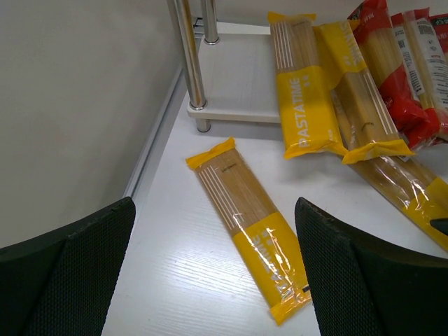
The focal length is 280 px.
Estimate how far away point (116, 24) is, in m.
0.41
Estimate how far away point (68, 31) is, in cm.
32.0
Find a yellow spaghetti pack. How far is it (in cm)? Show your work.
Position in the image: (267, 243)
Edges: (212, 148), (301, 306)
Span in pixels = sqrt((301 - 212)^2 + (306 - 148)^2) = 181 px
Real span: about 26.5 cm
Distance = focal length * real span / span in pixels = 280 * 26.5 / 181 = 41.0 cm
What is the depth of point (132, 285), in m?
0.39
